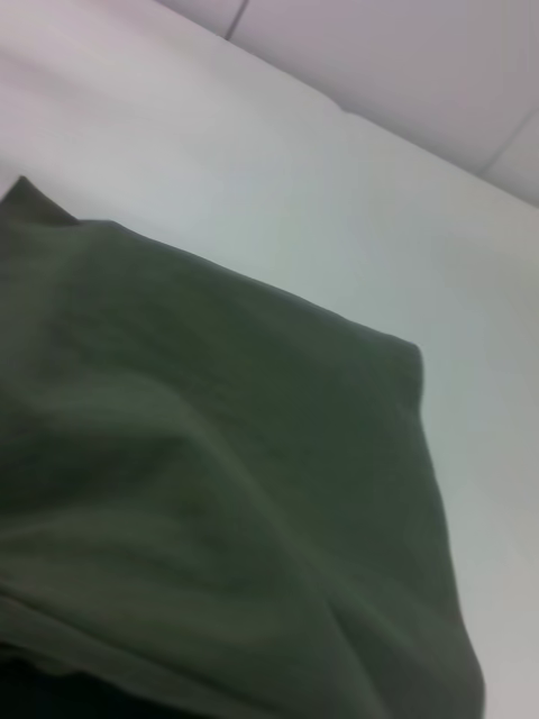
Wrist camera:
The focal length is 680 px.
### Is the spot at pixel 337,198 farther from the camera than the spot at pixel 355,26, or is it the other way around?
the spot at pixel 355,26

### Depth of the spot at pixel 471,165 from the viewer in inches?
36.5 inches

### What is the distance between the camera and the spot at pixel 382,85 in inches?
33.6 inches

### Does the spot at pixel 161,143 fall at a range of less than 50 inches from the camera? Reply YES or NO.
YES

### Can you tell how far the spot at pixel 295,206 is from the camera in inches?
22.3 inches

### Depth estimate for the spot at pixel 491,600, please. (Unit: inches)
13.6 inches

